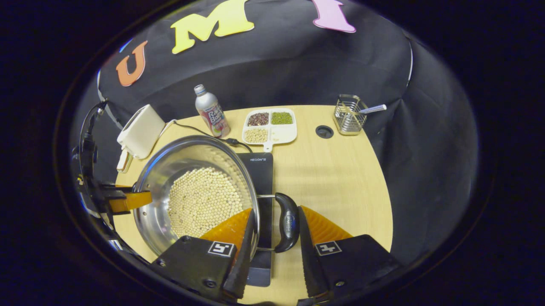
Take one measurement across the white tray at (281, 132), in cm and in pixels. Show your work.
Actual span ≈ 16.5 cm
Edges: (241, 132), (296, 128)
Span in the image = √((296 − 241)² + (132 − 128)²) = 55 px
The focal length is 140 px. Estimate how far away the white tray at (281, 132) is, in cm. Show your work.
Distance from the camera = focal length × actual span ÷ span in the image = 140 × 16.5 ÷ 55 = 42.0 cm
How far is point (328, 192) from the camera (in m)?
0.283
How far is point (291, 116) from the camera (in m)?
0.425
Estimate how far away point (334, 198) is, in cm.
27.4
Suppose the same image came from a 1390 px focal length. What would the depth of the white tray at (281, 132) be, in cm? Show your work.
Distance from the camera = focal length × actual span ÷ span in the image = 1390 × 16.5 ÷ 55 = 417.0 cm
